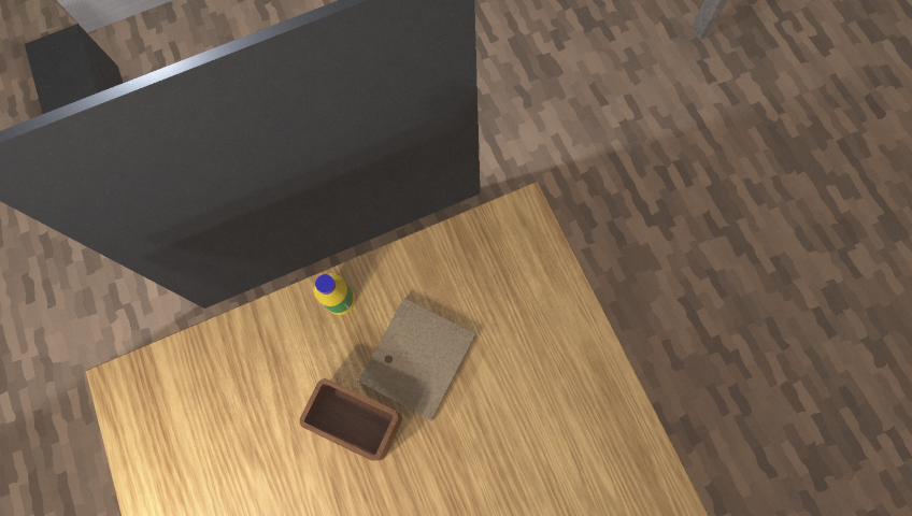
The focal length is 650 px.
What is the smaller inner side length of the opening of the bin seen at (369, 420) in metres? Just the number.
0.067
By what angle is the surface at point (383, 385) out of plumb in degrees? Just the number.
90
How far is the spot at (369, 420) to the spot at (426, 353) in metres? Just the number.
0.143
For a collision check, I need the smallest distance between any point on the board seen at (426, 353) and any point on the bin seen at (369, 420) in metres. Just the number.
0.012
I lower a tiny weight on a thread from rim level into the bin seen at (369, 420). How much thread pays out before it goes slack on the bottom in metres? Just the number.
0.048
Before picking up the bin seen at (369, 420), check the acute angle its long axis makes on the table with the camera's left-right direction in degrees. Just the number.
24
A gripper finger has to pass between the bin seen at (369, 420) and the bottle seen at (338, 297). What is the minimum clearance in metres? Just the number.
0.115
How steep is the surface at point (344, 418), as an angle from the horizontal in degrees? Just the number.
0
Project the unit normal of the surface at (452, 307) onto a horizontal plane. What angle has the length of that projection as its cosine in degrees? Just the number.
90
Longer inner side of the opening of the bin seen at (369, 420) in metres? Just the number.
0.126
